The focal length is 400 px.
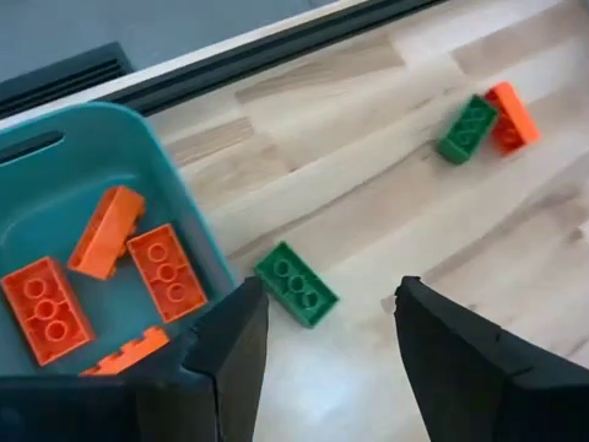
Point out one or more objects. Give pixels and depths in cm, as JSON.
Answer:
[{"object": "green block", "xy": [296, 284], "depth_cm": 30.3}]

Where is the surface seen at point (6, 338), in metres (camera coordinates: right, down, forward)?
(-0.181, 0.074, 0.248)

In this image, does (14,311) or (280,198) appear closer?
(14,311)

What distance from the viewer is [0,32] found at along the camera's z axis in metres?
1.18

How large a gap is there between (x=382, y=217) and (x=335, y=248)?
0.05 m

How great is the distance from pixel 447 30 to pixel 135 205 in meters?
0.36

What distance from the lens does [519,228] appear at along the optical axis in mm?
374

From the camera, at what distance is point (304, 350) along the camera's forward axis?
31.0 cm

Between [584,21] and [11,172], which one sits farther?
[584,21]

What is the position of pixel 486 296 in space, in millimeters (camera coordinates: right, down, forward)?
(171, 67, 350)

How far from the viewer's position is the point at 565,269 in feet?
1.22

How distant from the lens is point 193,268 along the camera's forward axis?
291 millimetres

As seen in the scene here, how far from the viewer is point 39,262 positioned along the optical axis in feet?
0.87

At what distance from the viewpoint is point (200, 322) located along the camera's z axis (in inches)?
3.03

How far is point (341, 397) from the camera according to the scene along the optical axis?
30.6 cm

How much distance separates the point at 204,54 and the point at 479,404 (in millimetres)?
346

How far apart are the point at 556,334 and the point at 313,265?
0.764 ft

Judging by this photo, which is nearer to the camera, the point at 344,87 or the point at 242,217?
the point at 242,217
